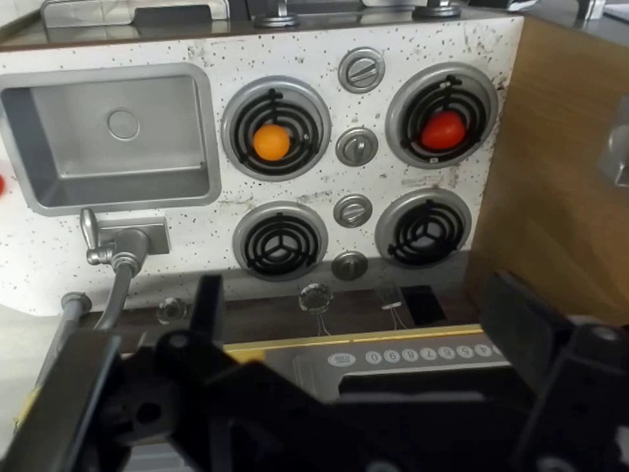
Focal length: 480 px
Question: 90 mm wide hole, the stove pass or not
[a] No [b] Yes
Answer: [a]

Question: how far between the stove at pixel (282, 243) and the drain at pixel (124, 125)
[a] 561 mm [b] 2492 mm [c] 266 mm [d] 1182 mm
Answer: [c]

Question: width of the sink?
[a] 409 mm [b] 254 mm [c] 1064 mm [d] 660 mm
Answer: [b]

